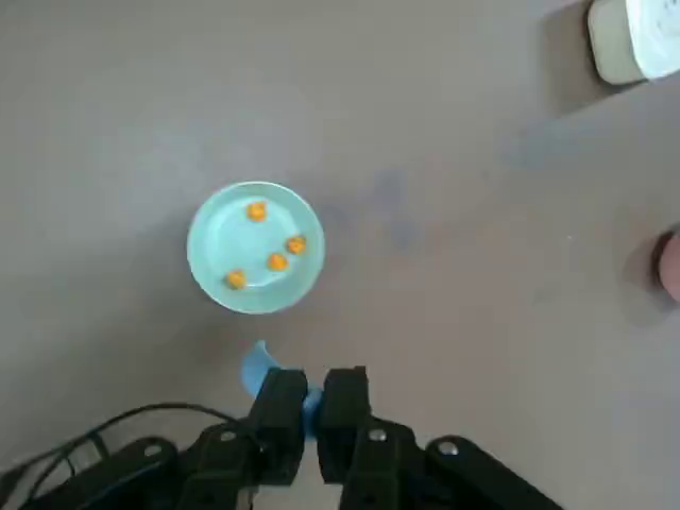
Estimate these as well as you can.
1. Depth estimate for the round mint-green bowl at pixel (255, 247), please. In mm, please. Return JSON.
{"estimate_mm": 410}
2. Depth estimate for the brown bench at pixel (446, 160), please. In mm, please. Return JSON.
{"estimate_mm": 467}
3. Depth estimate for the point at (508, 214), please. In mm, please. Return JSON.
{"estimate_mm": 504}
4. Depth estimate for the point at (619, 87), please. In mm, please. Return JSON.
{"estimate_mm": 533}
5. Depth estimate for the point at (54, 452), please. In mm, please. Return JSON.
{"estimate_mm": 377}
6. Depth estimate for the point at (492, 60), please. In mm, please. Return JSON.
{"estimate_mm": 468}
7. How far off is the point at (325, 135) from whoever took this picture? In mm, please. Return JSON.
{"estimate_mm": 420}
